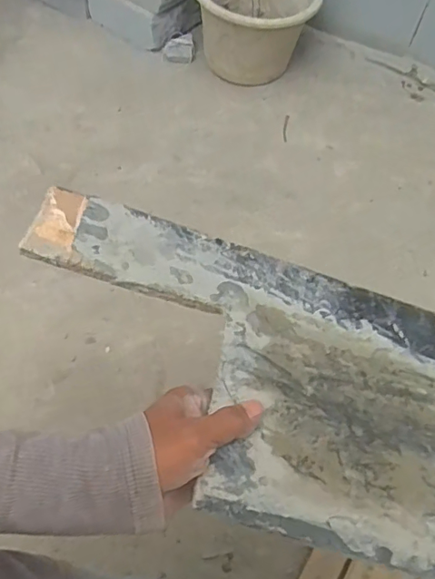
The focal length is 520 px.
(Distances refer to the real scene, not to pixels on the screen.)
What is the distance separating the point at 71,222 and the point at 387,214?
2.450 feet

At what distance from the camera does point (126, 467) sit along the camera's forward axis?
0.345 meters

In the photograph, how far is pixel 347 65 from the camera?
4.122ft

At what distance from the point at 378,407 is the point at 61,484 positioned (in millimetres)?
261

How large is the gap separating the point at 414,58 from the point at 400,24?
0.088 m

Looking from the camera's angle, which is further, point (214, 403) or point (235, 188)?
point (235, 188)

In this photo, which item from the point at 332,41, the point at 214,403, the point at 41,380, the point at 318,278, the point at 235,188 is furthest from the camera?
the point at 332,41

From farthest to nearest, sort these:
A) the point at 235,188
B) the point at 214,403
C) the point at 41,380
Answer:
the point at 235,188 > the point at 41,380 > the point at 214,403

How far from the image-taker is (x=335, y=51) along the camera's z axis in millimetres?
1277

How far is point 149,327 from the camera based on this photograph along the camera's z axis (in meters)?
0.880

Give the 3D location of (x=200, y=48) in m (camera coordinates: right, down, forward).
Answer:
(-0.042, -0.582, 1.228)

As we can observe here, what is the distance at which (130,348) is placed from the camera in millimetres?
866

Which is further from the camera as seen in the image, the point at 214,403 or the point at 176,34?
the point at 176,34

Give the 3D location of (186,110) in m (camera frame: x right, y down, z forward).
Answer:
(-0.069, -0.398, 1.132)

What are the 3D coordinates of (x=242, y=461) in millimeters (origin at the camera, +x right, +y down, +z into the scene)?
(19, 128, 388)

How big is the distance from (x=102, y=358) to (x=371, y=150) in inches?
28.51

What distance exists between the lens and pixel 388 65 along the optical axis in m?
1.259

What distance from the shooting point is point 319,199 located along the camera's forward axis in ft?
3.387

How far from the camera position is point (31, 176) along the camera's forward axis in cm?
103.6

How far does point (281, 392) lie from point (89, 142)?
831 millimetres

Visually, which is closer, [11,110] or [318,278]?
[318,278]

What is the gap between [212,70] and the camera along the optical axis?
3.906 ft

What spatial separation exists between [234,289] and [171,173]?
618mm
